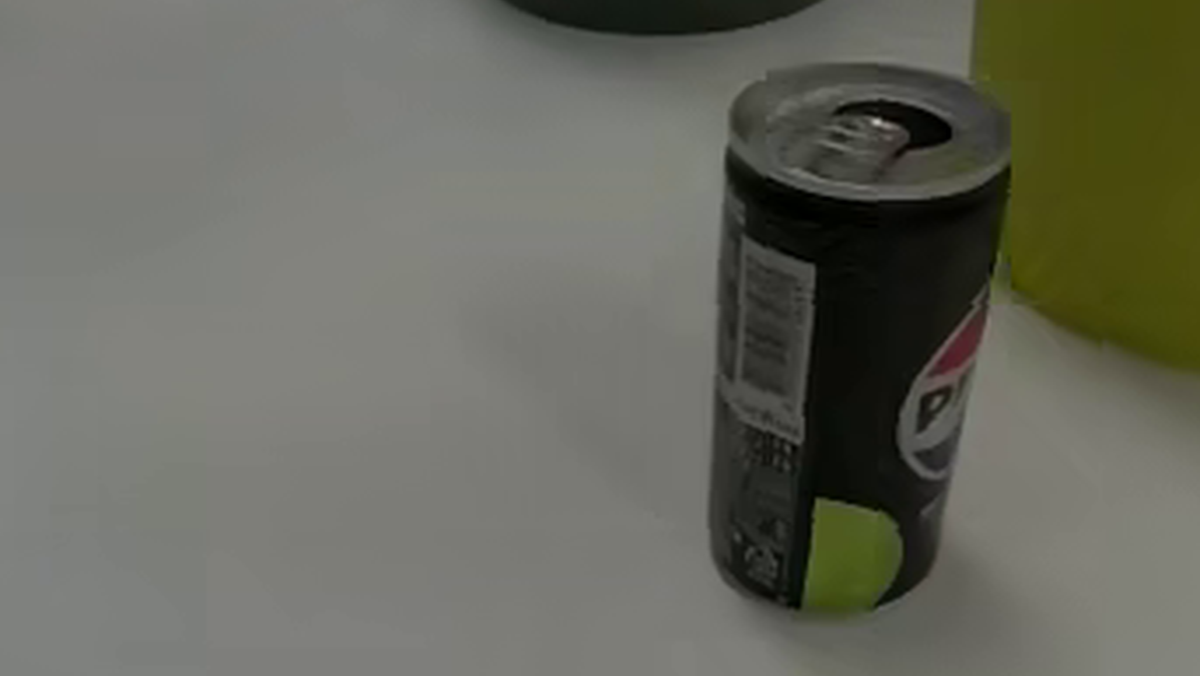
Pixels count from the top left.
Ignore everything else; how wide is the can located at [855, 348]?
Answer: Around 5.0 centimetres, I'd say.
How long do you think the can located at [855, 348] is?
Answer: It's about 11.0 centimetres long.
